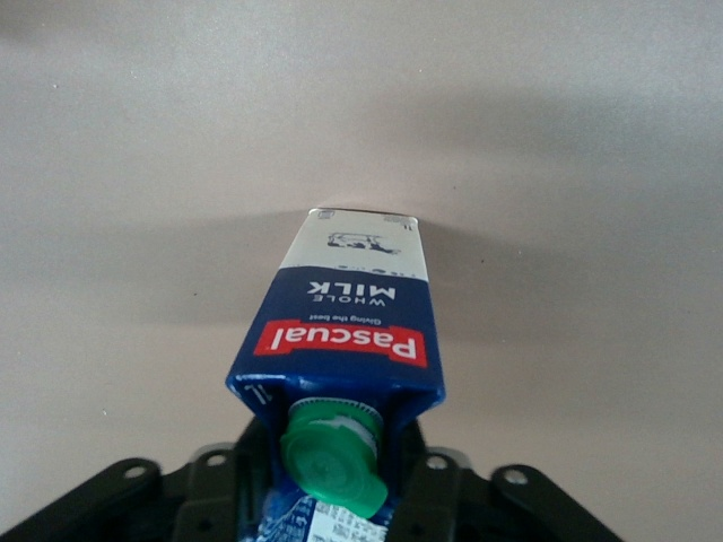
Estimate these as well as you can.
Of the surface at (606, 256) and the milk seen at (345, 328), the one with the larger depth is the surface at (606, 256).
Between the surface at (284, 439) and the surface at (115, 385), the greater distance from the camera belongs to the surface at (115, 385).
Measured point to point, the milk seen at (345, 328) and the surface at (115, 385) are 0.310 m apart.
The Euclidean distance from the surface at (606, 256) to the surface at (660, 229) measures 0.039 m.
